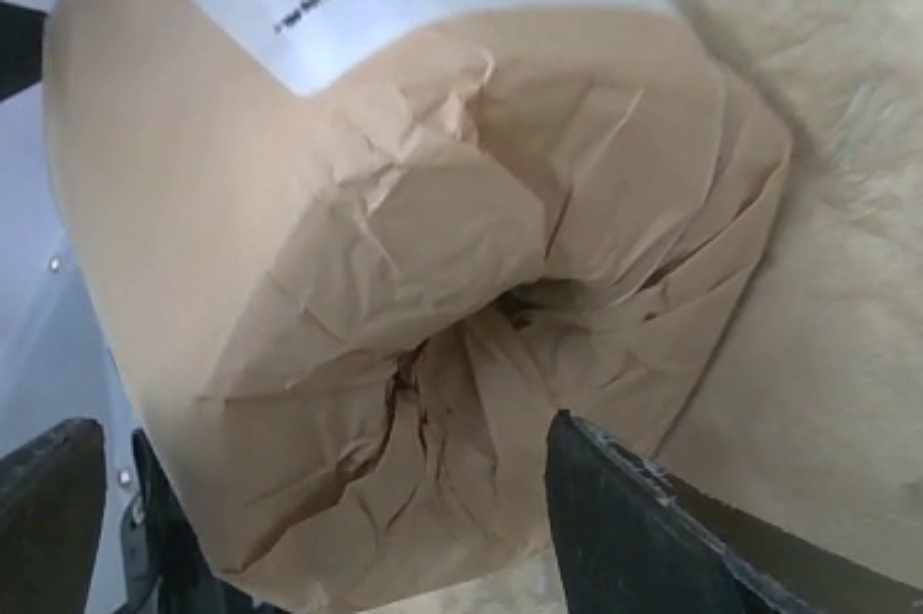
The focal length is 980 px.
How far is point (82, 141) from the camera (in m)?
0.176
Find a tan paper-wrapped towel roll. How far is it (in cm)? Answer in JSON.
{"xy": [413, 183], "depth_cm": 12.0}
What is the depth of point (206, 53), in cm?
14.5
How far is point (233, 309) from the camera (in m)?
0.128
